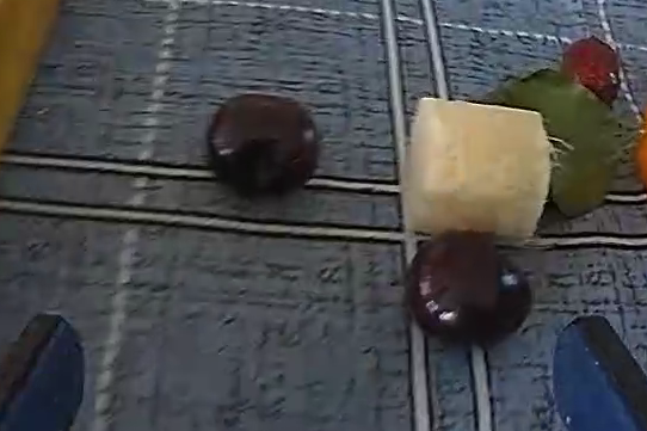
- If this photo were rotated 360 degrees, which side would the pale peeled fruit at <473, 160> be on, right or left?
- Right
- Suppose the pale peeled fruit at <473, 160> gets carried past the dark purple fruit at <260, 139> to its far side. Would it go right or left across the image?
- Left
